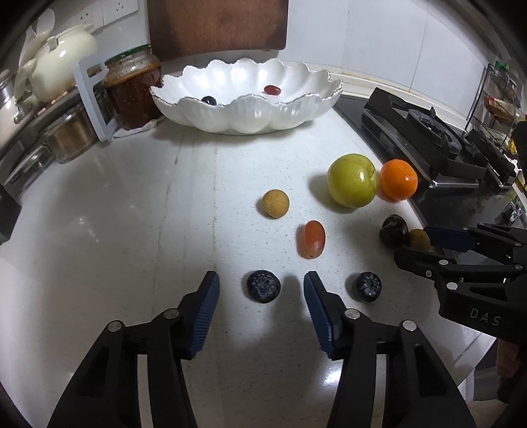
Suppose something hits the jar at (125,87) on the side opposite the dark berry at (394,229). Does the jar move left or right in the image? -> right
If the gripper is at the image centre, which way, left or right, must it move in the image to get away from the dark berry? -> left
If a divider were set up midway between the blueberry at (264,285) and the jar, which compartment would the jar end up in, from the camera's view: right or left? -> left
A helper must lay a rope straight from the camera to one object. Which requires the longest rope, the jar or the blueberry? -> the jar
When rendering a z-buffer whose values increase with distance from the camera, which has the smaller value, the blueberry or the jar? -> the blueberry
